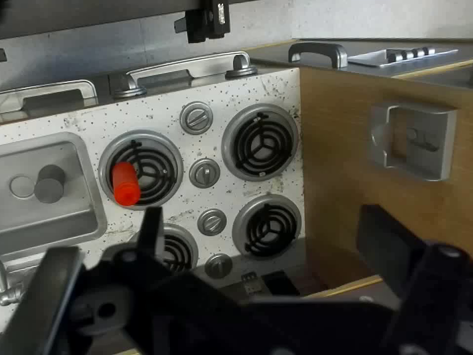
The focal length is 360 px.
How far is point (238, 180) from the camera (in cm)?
61.7
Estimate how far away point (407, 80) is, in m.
0.38
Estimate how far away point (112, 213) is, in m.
0.59
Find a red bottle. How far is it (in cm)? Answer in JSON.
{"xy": [125, 183], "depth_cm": 46.8}
